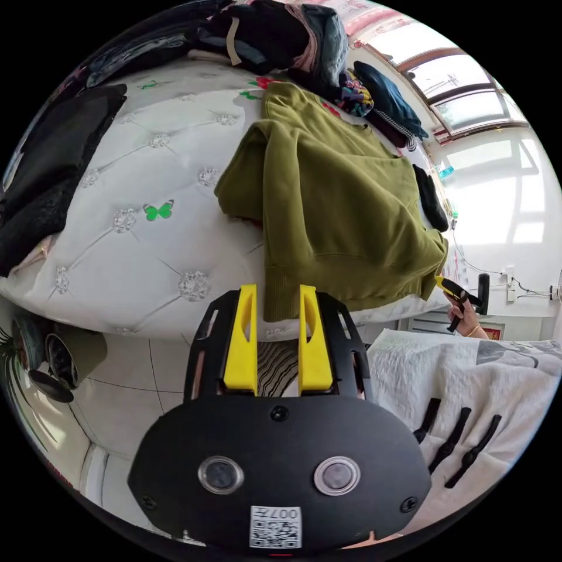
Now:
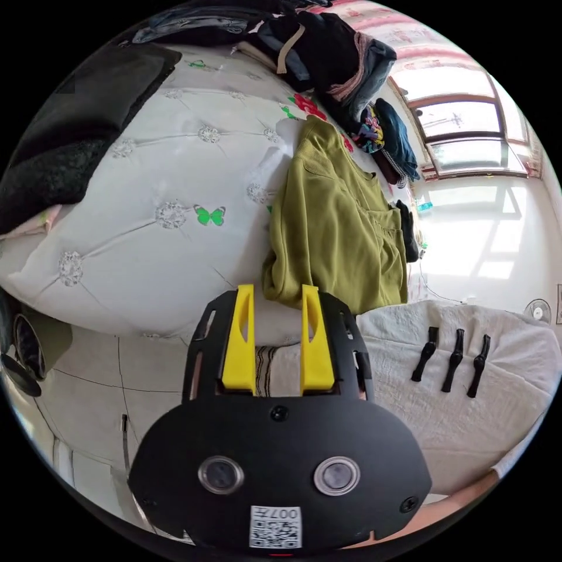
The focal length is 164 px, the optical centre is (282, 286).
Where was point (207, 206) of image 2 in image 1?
[156, 203]
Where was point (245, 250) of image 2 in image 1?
[196, 236]
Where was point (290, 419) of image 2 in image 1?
on the gripper
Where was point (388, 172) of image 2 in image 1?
[393, 136]
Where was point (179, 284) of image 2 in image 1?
[134, 280]
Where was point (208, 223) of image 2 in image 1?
[156, 218]
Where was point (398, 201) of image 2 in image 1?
[414, 165]
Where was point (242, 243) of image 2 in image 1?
[192, 230]
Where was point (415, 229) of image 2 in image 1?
[441, 197]
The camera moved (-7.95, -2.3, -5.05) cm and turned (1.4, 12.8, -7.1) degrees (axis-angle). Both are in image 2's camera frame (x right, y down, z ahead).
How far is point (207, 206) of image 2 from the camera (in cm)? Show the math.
Same point in image 1: (156, 203)
Lens distortion: too large to triangulate
Depth by eye ~ 16.3 cm
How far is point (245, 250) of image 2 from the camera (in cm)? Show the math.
Same point in image 1: (196, 236)
Lens distortion: too large to triangulate
Depth by eye ~ 19.2 cm
